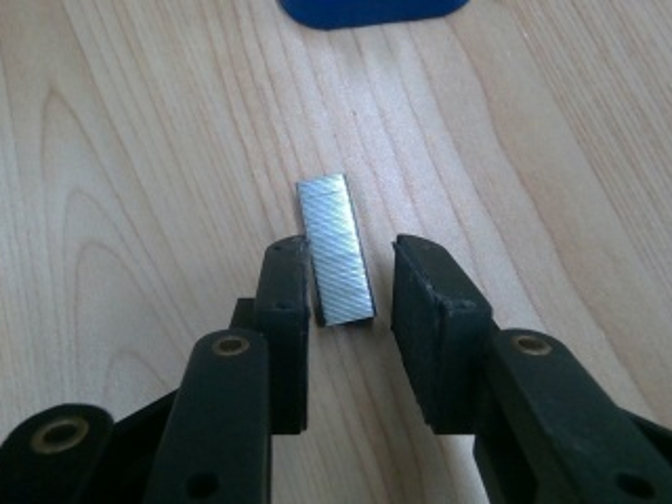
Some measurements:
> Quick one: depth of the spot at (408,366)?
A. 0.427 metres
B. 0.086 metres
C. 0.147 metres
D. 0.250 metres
B
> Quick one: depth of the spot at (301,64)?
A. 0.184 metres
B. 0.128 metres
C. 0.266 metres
B
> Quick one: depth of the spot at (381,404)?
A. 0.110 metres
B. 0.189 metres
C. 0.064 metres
A
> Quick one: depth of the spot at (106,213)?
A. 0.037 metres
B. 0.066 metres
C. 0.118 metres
C
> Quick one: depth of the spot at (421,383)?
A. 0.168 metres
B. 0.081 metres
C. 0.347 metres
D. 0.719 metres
B
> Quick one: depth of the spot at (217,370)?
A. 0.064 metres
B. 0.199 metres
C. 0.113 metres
A
